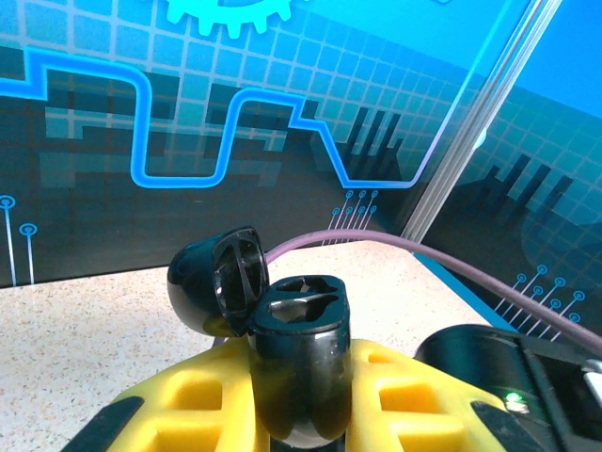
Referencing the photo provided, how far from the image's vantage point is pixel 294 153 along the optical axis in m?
0.593

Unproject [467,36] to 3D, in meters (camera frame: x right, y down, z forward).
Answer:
(0.298, -0.337, 0.646)

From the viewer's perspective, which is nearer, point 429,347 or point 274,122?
point 429,347

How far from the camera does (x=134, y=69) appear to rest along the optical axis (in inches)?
15.84

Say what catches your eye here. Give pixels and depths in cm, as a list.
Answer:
- black charging case (301,359): 6.3 cm

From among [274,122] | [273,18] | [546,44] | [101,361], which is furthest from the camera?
[546,44]

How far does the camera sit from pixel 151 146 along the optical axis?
0.462 m

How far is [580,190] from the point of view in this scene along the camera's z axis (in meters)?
0.652

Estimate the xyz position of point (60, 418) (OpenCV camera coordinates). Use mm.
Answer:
(-238, 191, 359)

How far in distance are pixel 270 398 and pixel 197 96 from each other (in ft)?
1.486

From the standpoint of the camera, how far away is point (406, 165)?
2.538 feet

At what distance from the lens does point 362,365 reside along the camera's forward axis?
0.239 ft

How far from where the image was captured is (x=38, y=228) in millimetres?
442

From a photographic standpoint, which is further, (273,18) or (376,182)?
(376,182)

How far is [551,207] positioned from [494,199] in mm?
109

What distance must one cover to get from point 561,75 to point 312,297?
2.626 feet

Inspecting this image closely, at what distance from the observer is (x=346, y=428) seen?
0.228 feet

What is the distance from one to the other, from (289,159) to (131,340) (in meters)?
0.346
